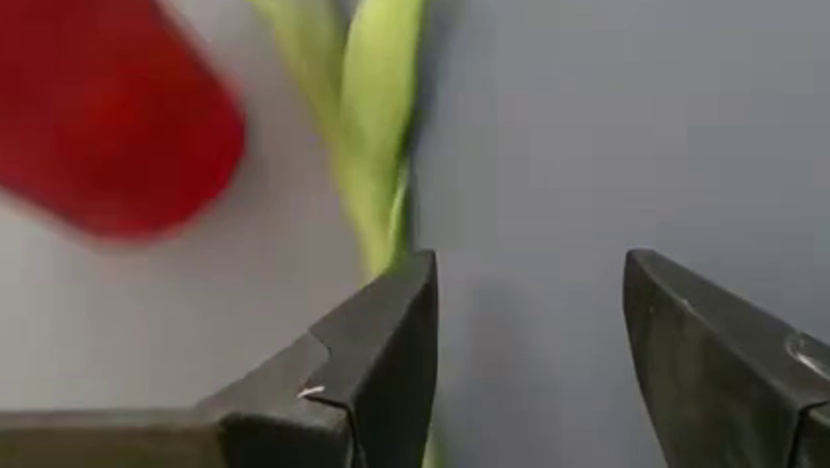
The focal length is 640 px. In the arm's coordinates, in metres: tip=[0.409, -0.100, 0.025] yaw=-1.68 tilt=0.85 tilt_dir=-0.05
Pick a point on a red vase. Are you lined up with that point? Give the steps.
Red vase: at (14, 56)
Where the gripper would land if it went straight down: (530, 322)
Gap right in the image ≈ -0.074 m
Gap up in the image ≈ 0.023 m
Image right, in the arm's axes = (cos(yaw), sin(yaw)) = (cos(-1.68), sin(-1.68)) = (-0.109, -0.994)
Image up, in the arm's axes = (-sin(yaw), cos(yaw)) = (0.994, -0.109)
Move = gap right × image right + gap up × image up = -0.074 × (-0.109, -0.994) + 0.023 × (0.994, -0.109) = (0.031, 0.071) m
Goal = tip + move = (0.409, -0.100) + (0.031, 0.071) = (0.440, -0.029) m
Length of the move = √(0.031² + 0.071²) = 0.077 m
Lined up (within 0.02 m)? 0.077 ≥ 0.02, so no
